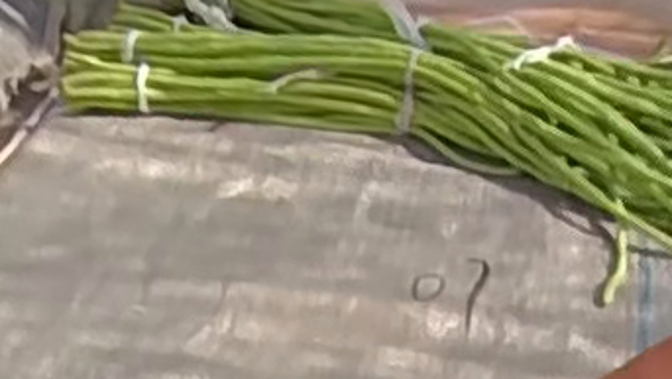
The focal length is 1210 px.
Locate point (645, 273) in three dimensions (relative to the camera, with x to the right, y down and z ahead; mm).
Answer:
(176, 48, 691)

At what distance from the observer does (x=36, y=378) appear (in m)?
0.590

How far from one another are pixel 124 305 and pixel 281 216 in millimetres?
126

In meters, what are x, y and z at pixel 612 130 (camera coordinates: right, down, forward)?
(0.175, -0.037, 0.774)

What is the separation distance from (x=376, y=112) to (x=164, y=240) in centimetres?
19.5

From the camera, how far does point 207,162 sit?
770 millimetres

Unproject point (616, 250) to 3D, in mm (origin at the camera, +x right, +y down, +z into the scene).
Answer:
(163, 35, 705)

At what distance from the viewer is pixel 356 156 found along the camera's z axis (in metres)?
0.790

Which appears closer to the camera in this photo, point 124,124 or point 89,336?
point 89,336

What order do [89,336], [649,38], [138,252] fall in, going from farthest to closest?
[649,38], [138,252], [89,336]

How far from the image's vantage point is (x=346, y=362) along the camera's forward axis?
0.603 meters

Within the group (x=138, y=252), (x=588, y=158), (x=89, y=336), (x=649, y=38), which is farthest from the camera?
(x=649, y=38)

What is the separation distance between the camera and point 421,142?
2.663 ft

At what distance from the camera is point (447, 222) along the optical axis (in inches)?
28.67

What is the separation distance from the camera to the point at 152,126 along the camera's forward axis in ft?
2.664

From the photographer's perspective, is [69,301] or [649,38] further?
[649,38]

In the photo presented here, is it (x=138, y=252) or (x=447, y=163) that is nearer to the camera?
(x=138, y=252)

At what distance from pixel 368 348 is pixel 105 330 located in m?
0.136

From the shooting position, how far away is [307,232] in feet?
2.341

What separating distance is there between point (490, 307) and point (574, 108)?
0.183 m

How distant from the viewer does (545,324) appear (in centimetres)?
64.2

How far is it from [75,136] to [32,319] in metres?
0.195

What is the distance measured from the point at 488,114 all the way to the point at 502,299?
170 millimetres
